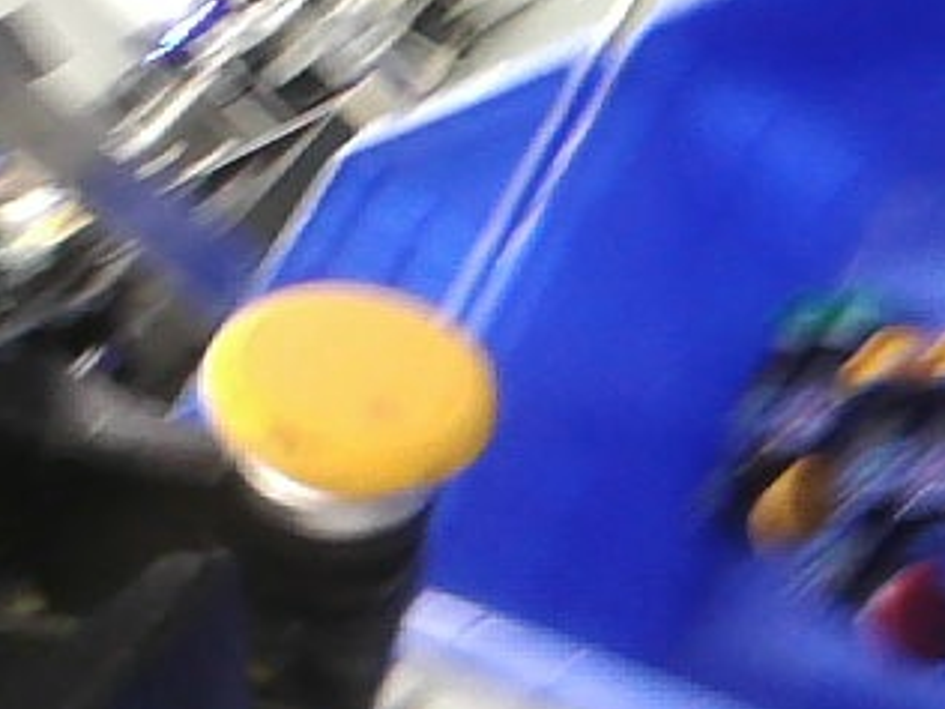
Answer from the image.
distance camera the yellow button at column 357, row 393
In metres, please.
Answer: 0.19
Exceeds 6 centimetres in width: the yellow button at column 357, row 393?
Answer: no
